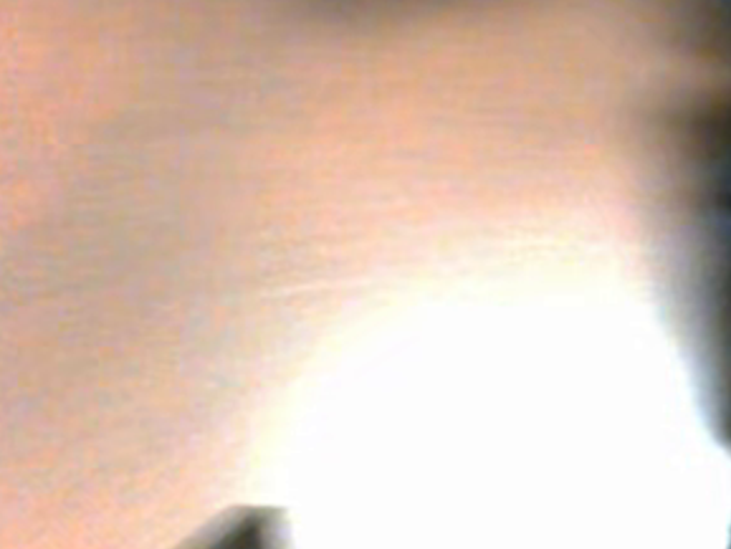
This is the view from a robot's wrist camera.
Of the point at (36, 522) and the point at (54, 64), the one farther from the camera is the point at (36, 522).
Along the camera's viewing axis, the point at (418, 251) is 18cm out.
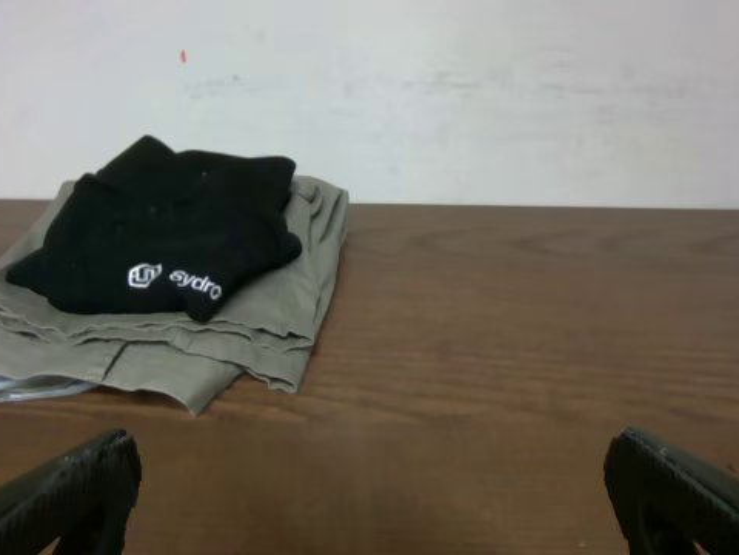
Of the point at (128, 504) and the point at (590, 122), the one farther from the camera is the point at (590, 122).
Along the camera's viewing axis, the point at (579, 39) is 52cm out.
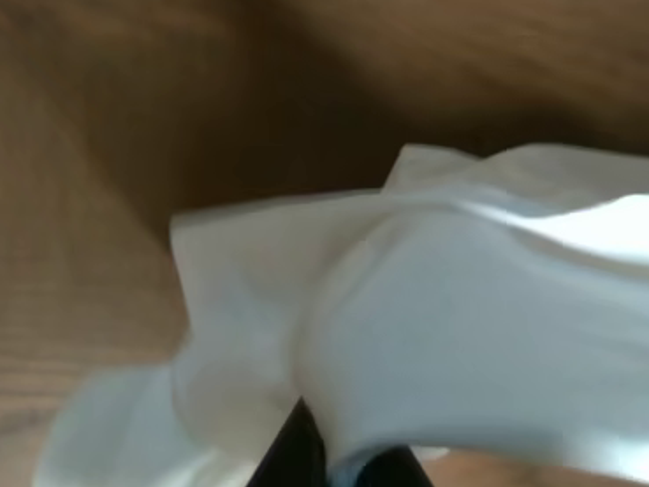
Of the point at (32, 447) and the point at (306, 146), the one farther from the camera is the point at (306, 146).
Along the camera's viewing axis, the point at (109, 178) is 29cm out.
